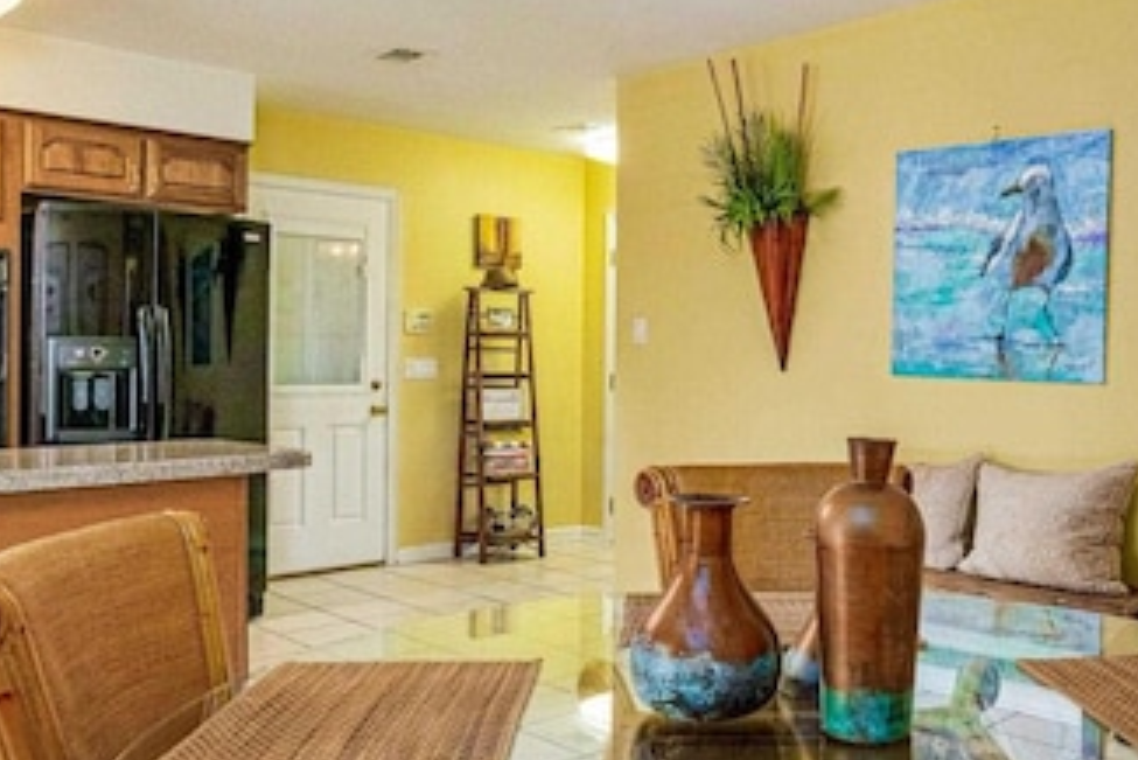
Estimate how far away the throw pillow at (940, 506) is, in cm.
377.5
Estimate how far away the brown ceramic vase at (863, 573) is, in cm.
133.2
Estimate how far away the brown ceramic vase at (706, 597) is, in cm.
134.2
